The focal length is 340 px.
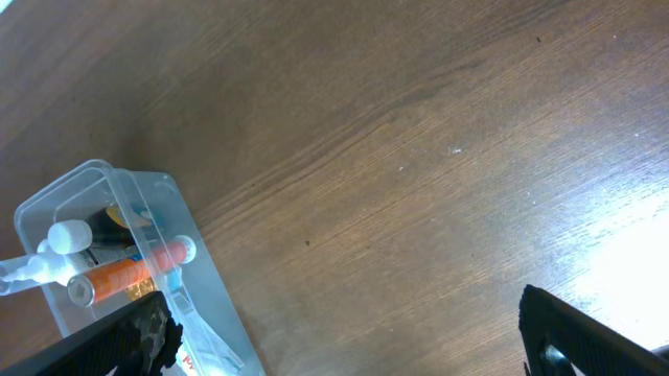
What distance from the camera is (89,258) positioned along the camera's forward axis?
33.8 cm

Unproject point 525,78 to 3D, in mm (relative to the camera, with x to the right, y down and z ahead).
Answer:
(182, -101, 316)

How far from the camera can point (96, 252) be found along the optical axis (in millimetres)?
341

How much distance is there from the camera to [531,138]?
318mm

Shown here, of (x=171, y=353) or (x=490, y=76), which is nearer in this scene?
(x=171, y=353)

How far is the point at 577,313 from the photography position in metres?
0.074

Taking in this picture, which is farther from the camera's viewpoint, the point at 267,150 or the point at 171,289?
the point at 267,150

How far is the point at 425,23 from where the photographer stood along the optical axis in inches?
13.10

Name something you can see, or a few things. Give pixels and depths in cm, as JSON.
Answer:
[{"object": "container", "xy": [204, 273], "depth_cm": 38.0}]

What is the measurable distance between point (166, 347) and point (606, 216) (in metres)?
0.368

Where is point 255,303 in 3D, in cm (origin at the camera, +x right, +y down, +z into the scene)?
(-8.8, 13.6, 39.4)

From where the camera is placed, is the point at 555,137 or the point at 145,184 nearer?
the point at 555,137

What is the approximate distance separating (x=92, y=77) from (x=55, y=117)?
79 millimetres

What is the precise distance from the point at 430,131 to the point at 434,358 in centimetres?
23.5

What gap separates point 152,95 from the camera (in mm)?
410

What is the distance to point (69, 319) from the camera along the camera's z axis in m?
0.341

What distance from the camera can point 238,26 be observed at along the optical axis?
1.243 feet

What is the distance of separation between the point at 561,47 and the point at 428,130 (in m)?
0.138
